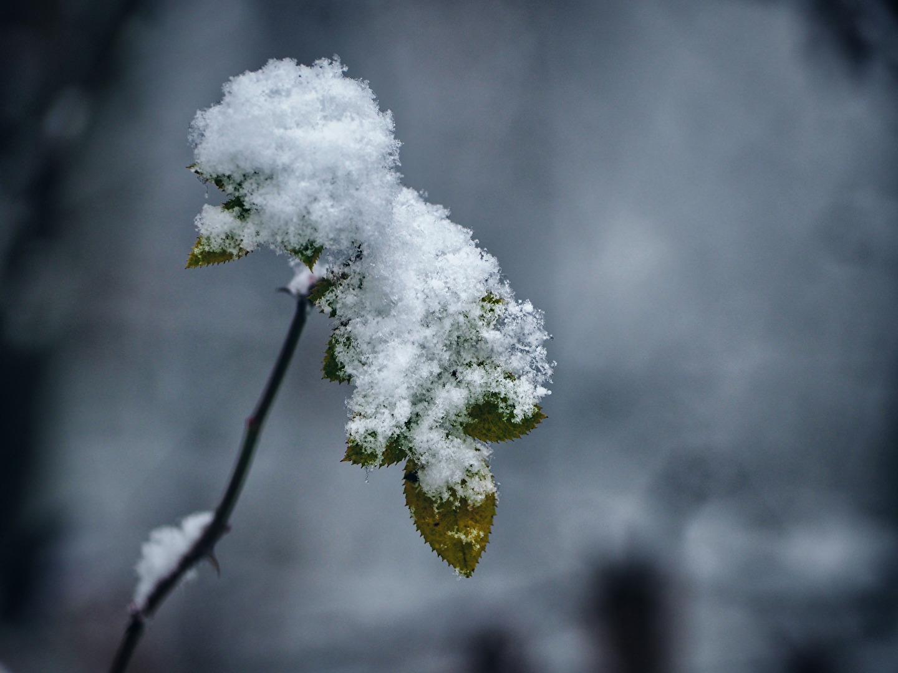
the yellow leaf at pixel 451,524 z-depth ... 5.1 inches.
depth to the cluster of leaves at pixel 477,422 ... 5.1 inches.
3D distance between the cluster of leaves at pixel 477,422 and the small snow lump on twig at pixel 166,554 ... 2.5 inches.
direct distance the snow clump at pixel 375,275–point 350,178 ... 0.8 inches.
